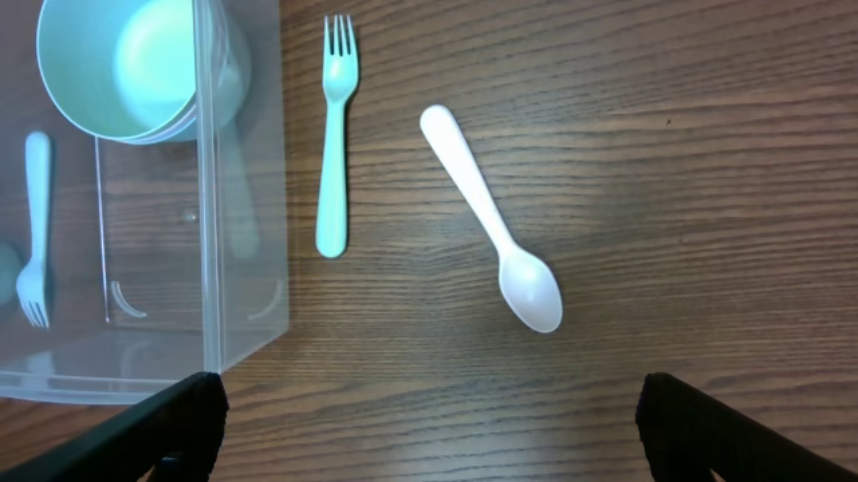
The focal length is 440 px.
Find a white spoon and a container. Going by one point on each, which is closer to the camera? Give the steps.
White spoon: pixel (528, 283), depth ≈ 26.8 cm
Container: pixel (168, 268), depth ≈ 33.1 cm
Depths: 26.8 < 33.1
Answer: white spoon
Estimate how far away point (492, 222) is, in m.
0.27
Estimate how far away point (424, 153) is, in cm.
28.9
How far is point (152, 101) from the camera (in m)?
0.30
